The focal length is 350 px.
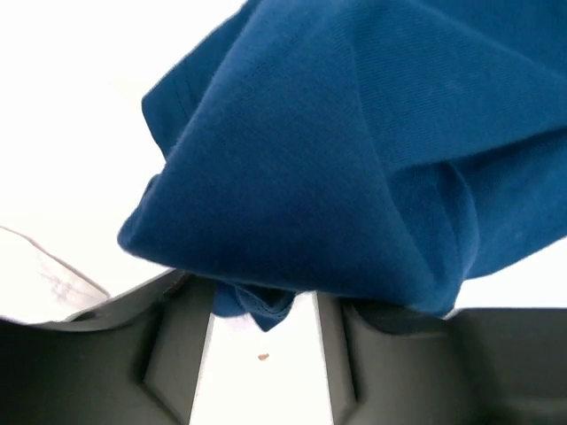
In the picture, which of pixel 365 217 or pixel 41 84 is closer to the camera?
pixel 365 217

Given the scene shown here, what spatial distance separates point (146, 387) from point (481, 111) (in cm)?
13.5

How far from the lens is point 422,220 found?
5.16 inches

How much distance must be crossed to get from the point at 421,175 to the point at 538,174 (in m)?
0.058

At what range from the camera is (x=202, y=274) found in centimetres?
10.2

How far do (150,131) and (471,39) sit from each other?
13.5 centimetres

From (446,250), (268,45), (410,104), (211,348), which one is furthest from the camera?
(211,348)

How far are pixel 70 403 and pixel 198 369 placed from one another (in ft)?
0.237

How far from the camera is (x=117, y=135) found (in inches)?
6.90

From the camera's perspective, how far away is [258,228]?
97 millimetres

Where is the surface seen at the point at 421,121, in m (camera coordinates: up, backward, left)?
(0.032, -0.118, -0.049)

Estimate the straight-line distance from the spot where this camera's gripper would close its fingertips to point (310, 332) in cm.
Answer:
7.4

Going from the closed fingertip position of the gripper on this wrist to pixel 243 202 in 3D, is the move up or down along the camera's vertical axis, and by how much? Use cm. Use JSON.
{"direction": "up", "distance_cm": 2.0}

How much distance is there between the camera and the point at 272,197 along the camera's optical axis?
96 mm

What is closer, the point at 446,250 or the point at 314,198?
the point at 314,198

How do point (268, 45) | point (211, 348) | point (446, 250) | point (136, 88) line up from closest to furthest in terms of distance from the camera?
1. point (268, 45)
2. point (446, 250)
3. point (136, 88)
4. point (211, 348)

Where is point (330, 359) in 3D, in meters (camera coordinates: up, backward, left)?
(-0.041, -0.099, -0.015)

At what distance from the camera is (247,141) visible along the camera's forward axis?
0.094m

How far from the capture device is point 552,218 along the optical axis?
0.154 meters

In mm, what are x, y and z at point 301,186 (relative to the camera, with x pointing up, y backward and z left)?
(8, -96, -7)

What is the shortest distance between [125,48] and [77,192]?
79 mm

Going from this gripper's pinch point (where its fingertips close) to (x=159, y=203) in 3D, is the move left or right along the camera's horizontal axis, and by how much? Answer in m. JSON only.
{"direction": "left", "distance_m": 0.026}

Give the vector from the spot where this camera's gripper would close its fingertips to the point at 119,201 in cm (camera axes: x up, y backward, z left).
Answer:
(2.4, -3.6, 7.9)

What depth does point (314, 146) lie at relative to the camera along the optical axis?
95 mm

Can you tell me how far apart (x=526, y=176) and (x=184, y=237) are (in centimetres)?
14.4

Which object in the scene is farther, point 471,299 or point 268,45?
point 471,299

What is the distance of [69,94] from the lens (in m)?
0.171
